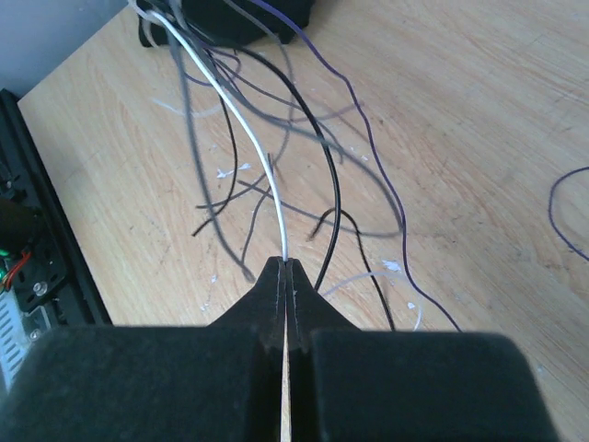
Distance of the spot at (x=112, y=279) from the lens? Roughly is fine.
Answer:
It's 39cm away.
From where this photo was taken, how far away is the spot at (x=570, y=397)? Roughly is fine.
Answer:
It's roughly 24cm from the lens.
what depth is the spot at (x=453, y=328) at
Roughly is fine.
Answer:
The camera is 27cm from the spot at (x=453, y=328).
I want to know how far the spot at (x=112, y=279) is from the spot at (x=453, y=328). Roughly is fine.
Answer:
Around 34cm, point to point.
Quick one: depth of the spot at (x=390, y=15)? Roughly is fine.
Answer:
Somewhere near 39cm.
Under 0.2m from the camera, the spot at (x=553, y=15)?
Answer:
Nope
